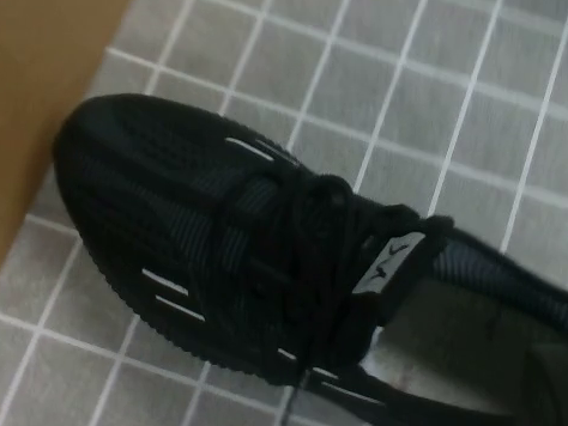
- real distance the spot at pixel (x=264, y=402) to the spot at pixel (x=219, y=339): 0.05 metres
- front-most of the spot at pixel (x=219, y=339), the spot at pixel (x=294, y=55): the spot at pixel (x=219, y=339)
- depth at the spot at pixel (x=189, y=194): 0.28 metres
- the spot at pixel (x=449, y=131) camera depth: 0.36 metres
